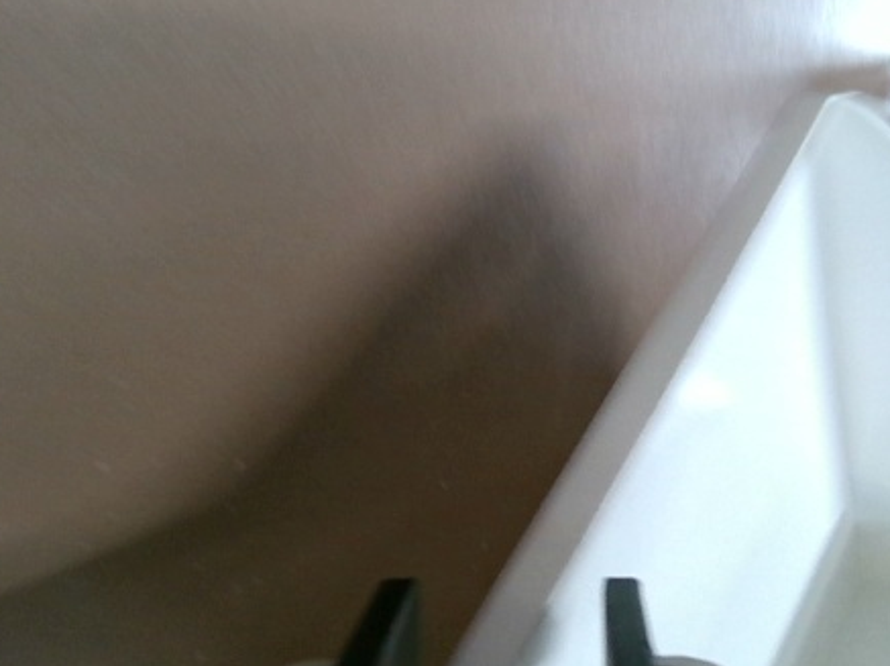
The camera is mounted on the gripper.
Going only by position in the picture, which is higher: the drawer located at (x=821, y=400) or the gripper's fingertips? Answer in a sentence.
The drawer located at (x=821, y=400) is higher in the picture.

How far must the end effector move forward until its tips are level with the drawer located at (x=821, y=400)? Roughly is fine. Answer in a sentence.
The approach-axis offset between the TCP and the drawer located at (x=821, y=400) is 16cm.

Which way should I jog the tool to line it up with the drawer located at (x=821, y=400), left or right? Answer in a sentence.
The lateral correction needed for the drawer located at (x=821, y=400) is to the right.

